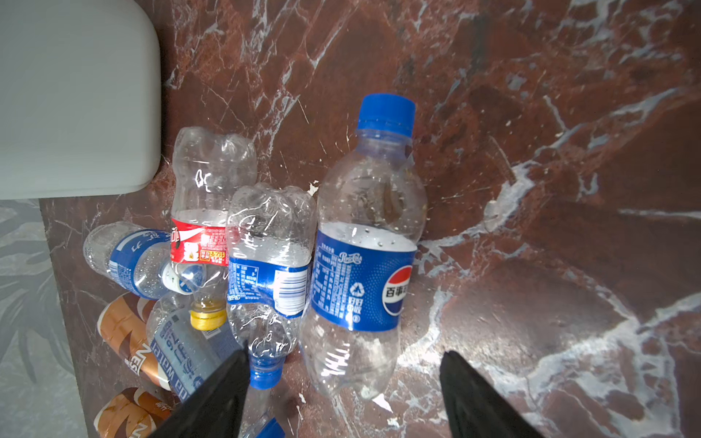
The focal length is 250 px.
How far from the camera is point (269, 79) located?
213 mm

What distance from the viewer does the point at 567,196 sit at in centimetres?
12.6

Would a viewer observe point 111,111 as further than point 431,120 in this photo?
Yes

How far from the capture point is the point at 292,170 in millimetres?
209

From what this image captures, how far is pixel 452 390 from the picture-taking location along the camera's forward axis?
0.084 metres

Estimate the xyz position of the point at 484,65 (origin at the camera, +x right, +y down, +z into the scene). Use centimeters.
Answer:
(8.1, -8.2, 13.9)

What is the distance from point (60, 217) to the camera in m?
0.495

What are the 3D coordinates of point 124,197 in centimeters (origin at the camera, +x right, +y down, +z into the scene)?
(-31.4, -3.2, 35.7)

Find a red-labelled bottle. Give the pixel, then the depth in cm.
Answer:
[205, 227], 18.7 cm

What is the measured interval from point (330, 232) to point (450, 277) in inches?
3.32

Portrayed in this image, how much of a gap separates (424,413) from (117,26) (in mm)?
406

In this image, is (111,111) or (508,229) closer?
(508,229)

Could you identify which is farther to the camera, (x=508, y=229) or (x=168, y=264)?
(x=168, y=264)

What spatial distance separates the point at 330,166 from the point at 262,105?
3.49 inches

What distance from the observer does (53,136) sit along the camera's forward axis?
0.211 m

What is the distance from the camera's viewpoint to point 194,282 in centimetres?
20.2

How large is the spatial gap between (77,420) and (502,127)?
94.1 centimetres

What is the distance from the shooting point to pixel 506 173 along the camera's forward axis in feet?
0.451
